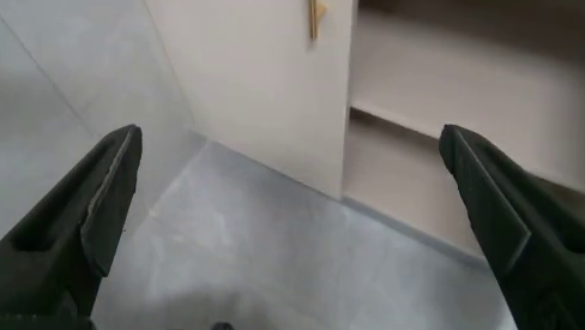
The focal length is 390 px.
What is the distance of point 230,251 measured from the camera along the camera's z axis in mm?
945

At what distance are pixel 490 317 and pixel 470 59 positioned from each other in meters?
0.558

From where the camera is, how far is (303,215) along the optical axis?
976 mm

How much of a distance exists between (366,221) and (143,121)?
563 mm

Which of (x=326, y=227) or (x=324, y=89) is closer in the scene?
(x=324, y=89)

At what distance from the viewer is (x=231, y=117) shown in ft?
2.652

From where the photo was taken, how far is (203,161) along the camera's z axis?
1.069 m

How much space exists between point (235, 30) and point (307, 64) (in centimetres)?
12.9

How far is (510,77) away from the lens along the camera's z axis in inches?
21.89

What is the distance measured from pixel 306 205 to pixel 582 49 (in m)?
0.619

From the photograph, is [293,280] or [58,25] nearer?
[58,25]

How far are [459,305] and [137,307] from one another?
71.2 cm

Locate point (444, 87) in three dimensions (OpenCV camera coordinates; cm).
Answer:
(21.1, -11.0, 55.7)

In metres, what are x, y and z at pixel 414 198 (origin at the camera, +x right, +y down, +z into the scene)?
(0.224, 0.061, 0.750)

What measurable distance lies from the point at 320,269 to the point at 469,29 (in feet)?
1.894

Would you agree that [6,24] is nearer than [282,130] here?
Yes

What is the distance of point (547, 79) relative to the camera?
1.807 feet

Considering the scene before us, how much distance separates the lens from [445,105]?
54.1cm

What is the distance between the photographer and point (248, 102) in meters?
0.722

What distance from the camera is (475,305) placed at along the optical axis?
2.825 feet

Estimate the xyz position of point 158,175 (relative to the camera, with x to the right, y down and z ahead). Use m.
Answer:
(-0.337, 0.027, 0.963)
